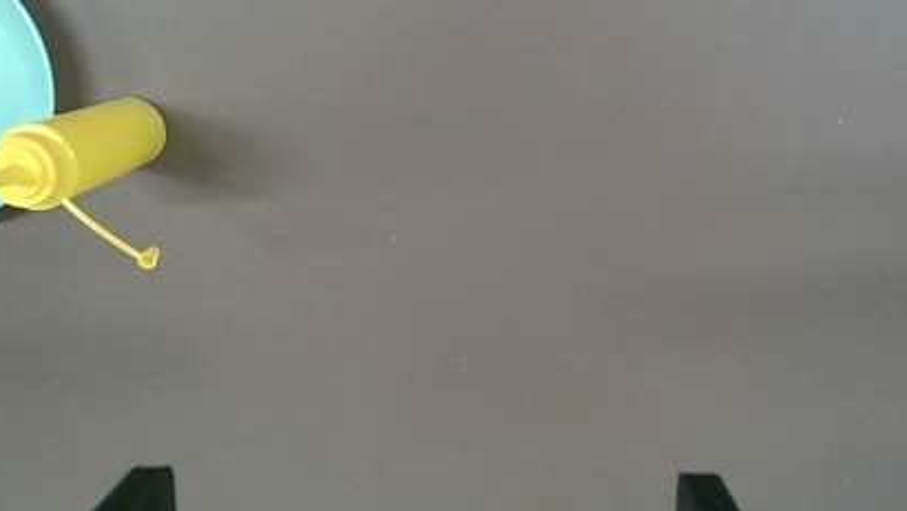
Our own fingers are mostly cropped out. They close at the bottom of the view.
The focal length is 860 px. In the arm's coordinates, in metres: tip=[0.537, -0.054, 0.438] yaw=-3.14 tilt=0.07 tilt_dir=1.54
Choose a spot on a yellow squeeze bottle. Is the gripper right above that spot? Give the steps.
Yellow squeeze bottle: at (65, 155)
Going straight down, the gripper lands at: (469, 150)
Gap right in the picture ≈ -0.212 m
Gap up in the picture ≈ 0.020 m
Picture right, in the arm's axes = (cos(yaw), sin(yaw)) = (cos(-3.14), sin(-3.14)) = (-1.000, -0.002)
Picture up, in the arm's axes = (-sin(yaw), cos(yaw)) = (0.002, -1.000)
Move = gap right · picture right + gap up · picture up = -0.212 · (-1.000, -0.002) + 0.020 · (0.002, -1.000) = (0.212, -0.020) m
Target = tip + move = (0.537, -0.054) + (0.212, -0.020) = (0.749, -0.074) m
Distance to move = √(0.212² + (-0.020)²) = 0.213 m
Lined up (within 0.02 m)? 0.213 ≥ 0.02, so no
